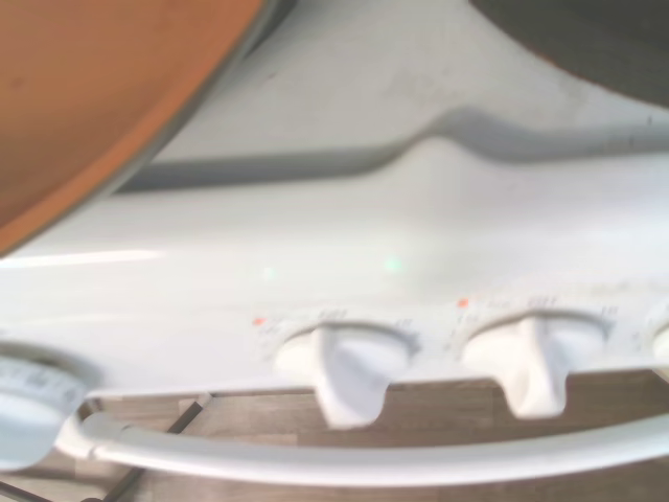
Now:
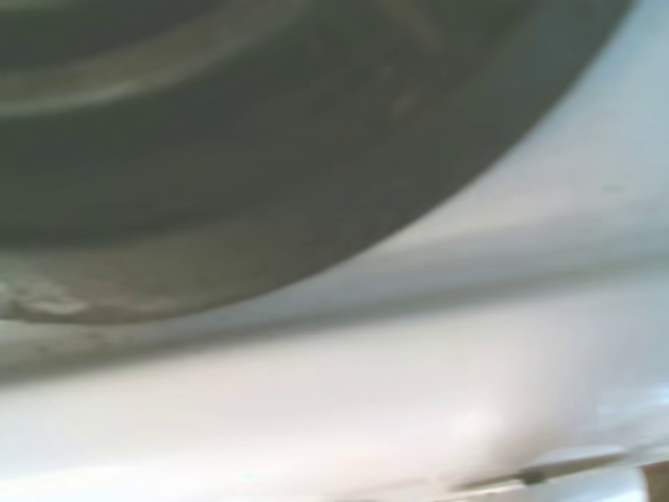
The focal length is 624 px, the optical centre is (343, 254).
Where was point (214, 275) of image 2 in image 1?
out of view
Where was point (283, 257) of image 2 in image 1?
out of view
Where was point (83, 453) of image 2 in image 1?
out of view
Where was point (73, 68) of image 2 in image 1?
out of view
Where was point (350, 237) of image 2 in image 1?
out of view
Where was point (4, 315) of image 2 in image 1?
out of view
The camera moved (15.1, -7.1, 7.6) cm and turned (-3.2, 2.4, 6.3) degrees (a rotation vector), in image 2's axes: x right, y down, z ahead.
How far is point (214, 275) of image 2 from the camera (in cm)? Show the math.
Match in image 1: out of view, so can't triangulate
Depth: about 10.4 cm
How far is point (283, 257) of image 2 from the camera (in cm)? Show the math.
Match in image 1: out of view, so can't triangulate
Depth: about 10.4 cm
